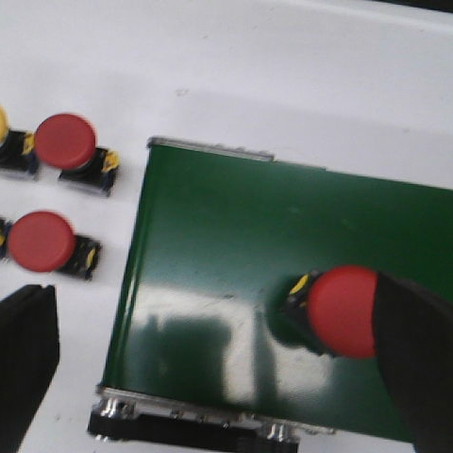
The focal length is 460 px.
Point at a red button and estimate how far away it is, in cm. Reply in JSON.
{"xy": [41, 240], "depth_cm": 26.7}
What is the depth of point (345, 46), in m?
0.389
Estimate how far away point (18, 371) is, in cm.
8.4
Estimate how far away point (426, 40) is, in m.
0.391
